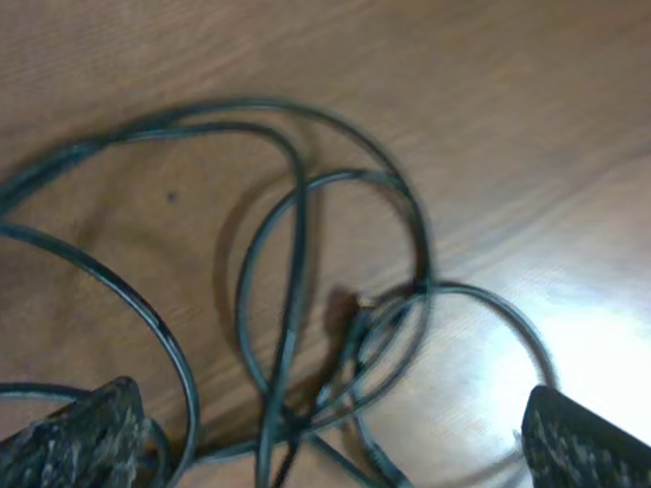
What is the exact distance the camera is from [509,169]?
0.962ft

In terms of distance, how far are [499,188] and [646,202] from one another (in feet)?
0.393

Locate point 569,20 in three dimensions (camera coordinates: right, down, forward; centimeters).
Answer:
(17.0, -15.6, 30.8)

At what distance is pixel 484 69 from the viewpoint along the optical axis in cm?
29.3

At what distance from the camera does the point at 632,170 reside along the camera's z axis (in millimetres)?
313

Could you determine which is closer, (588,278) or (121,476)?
(121,476)

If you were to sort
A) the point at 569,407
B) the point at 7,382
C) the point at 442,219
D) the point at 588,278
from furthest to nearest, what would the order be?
the point at 588,278, the point at 442,219, the point at 7,382, the point at 569,407

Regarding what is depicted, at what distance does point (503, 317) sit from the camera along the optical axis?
28.8 centimetres

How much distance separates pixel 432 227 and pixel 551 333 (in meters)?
0.110

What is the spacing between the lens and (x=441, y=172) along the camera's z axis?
0.283 metres

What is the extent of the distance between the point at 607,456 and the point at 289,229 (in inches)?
8.24

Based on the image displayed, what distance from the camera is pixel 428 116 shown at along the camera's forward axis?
283mm

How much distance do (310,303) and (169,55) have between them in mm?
160

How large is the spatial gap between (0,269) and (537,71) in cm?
34.1

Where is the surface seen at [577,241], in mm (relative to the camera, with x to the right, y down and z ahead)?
(173, -1, 302)

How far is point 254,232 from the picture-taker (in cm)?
25.9

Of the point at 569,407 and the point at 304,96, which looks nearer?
the point at 569,407

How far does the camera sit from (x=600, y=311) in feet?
0.996

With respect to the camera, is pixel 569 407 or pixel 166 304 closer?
pixel 569 407

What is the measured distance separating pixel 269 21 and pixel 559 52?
19.8cm

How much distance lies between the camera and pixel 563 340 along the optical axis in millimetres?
297

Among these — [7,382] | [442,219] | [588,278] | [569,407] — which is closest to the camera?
[569,407]

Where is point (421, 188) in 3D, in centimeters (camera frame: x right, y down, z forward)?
(6.0, -3.4, 28.0)
